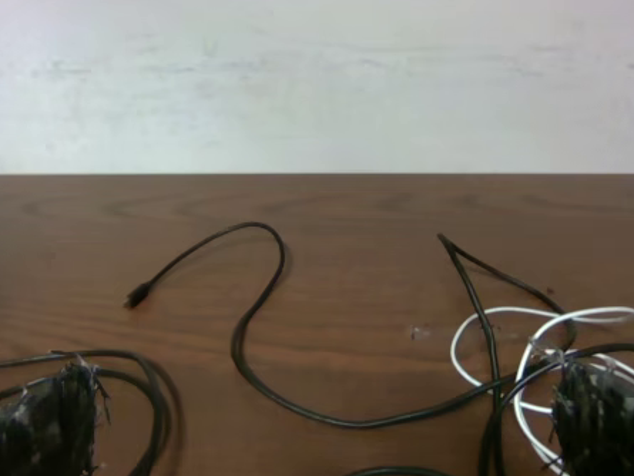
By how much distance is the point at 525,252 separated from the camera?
435 mm

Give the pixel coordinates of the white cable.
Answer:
(533, 341)

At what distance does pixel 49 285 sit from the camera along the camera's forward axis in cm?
42.4

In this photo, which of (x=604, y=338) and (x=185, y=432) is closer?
(x=185, y=432)

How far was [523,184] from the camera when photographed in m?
0.56

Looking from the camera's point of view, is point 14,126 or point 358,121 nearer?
point 358,121

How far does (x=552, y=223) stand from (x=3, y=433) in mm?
504

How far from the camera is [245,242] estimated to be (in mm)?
473

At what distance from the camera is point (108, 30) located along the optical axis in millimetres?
549

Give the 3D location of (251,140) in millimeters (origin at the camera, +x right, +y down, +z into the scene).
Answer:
(-84, -126, 596)

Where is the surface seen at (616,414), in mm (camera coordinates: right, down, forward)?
(47, 28, 72)

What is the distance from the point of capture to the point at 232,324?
36.7 centimetres

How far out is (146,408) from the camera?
29.9 centimetres

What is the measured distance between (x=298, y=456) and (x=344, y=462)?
26 millimetres

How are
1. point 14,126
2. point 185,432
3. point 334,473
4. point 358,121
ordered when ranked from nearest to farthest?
point 334,473 < point 185,432 < point 358,121 < point 14,126

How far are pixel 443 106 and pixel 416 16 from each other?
105 millimetres

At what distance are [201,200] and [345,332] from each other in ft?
0.96

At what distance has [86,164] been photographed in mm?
641

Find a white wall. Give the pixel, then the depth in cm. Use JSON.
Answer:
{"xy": [319, 73], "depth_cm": 54.7}
